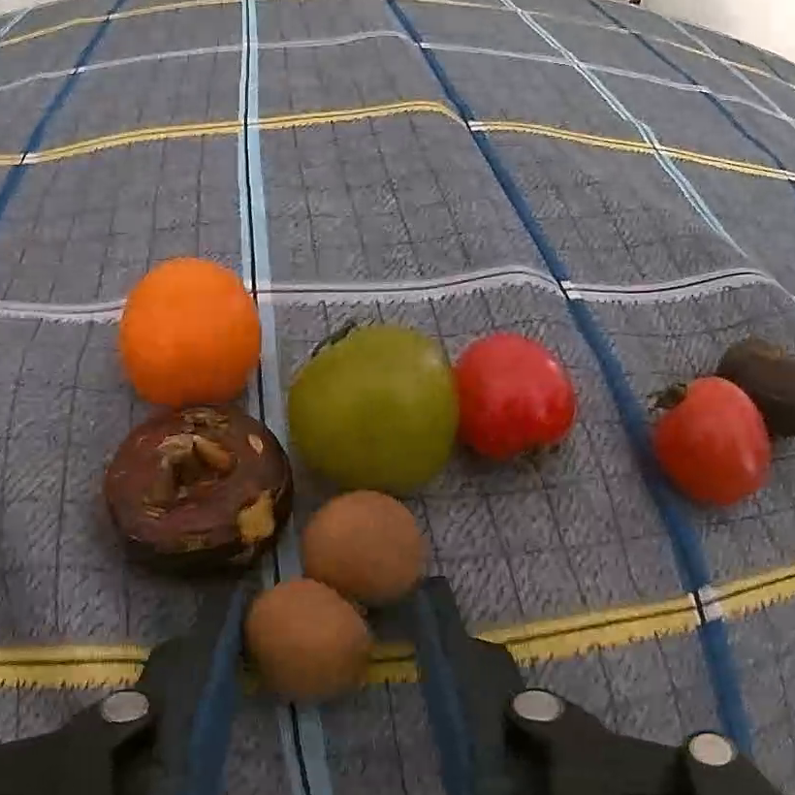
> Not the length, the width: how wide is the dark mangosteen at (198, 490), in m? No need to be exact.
0.04 m
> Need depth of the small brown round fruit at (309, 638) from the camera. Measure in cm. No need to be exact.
10 cm
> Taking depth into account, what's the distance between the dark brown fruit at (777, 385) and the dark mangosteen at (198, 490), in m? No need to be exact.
0.16 m
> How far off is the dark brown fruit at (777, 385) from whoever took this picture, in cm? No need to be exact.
14 cm
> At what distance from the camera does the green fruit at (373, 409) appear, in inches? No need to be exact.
5 in
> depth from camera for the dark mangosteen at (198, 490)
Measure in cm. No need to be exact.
12 cm
